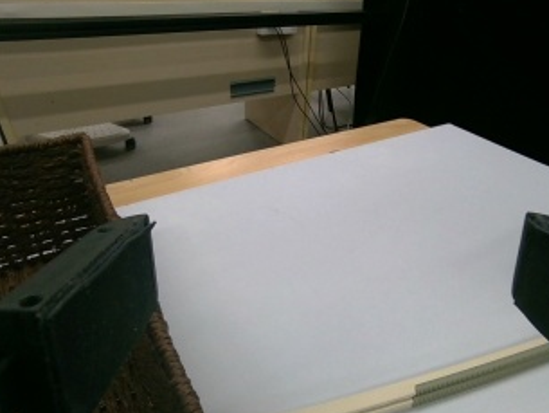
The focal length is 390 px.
distance camera the brown woven wall at pixel column 11, row 197
Use a full sentence. Answer: Measured from the camera, the brown woven wall at pixel column 11, row 197 is 34.5 cm away.
How far from the camera would you say the spot at pixel column 240, row 174 is? Use a full sentence. Answer: From where the picture was taken, the spot at pixel column 240, row 174 is about 58.0 cm away.
If you measured straight from the brown woven wall at pixel column 11, row 197 to the spot at pixel column 184, row 13 with a ruler, what would you get? Use a full sentence. Answer: A straight line from the brown woven wall at pixel column 11, row 197 to the spot at pixel column 184, row 13 would be 109.8 cm long.
